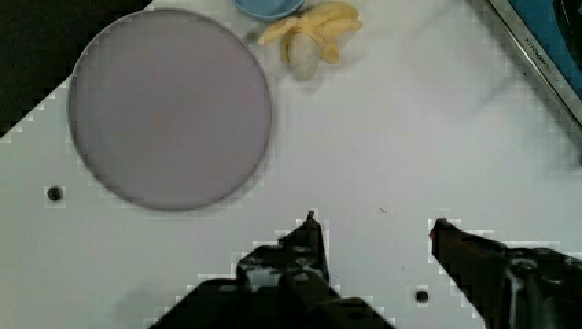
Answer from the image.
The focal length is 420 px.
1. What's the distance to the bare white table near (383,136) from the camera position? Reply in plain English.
I'd say 0.542 m.
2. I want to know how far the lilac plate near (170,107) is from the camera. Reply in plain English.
0.519 m from the camera.
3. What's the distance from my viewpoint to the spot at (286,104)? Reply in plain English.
The camera is 0.548 m from the spot at (286,104).
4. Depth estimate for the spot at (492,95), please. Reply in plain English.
Its depth is about 0.540 m.
